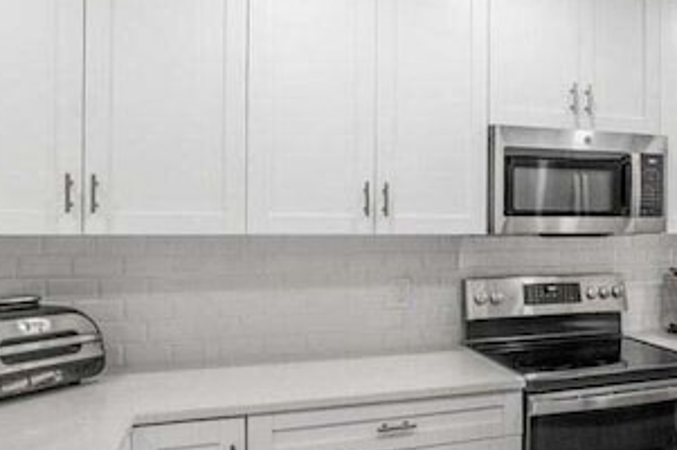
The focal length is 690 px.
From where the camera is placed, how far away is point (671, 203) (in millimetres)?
2786

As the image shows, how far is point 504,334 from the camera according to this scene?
287 centimetres

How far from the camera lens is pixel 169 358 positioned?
2.70 m

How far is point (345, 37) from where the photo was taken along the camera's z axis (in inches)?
98.2

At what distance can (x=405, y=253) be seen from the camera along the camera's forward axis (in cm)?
285

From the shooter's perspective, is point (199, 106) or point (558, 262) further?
point (558, 262)

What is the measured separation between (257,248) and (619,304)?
1.60 meters

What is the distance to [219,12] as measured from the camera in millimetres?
2422

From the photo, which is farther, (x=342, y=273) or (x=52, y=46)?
(x=342, y=273)

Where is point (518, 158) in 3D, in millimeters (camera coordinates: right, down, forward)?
(695, -256, 2586)

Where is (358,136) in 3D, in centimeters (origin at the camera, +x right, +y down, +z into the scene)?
(9, -32, 250)

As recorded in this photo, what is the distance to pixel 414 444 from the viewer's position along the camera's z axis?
224 centimetres

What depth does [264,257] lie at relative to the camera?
2.76 m

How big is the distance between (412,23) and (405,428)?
4.68ft

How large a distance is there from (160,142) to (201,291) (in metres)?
0.60

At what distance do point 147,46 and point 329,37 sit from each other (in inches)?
22.9

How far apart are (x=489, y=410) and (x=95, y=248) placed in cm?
148

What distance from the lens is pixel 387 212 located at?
2.53 metres

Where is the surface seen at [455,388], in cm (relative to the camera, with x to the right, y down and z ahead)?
(39, 53, 225)

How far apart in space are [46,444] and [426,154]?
146cm

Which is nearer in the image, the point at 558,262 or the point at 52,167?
the point at 52,167
